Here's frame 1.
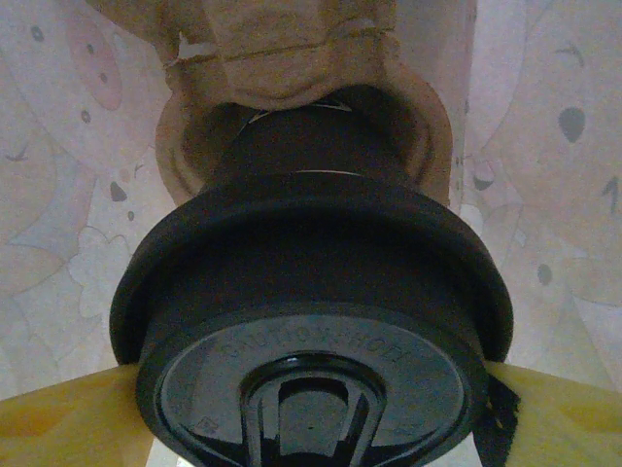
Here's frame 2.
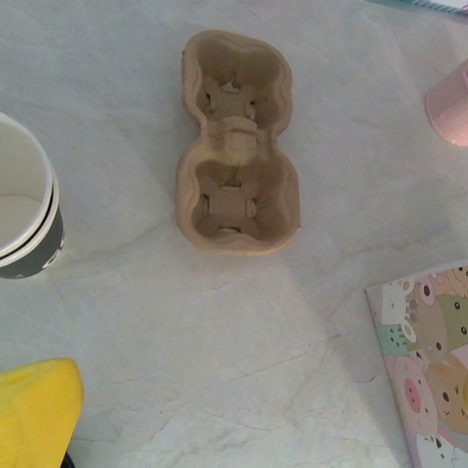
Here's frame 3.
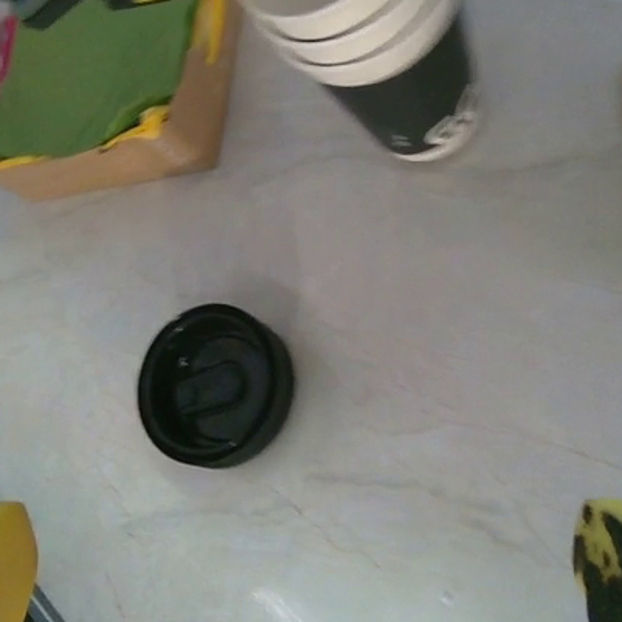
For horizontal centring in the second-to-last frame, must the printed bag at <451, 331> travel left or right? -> left
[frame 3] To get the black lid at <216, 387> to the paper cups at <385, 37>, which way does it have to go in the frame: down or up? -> up
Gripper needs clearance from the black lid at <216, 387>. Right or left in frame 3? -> right
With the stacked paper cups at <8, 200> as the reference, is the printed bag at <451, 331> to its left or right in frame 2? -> right
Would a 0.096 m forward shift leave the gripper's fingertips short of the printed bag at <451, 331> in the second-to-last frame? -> yes
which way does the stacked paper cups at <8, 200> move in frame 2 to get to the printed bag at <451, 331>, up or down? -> down
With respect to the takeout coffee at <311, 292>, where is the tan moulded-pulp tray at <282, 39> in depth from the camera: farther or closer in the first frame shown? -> farther
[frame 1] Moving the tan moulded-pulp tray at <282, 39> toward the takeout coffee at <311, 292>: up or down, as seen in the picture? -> down
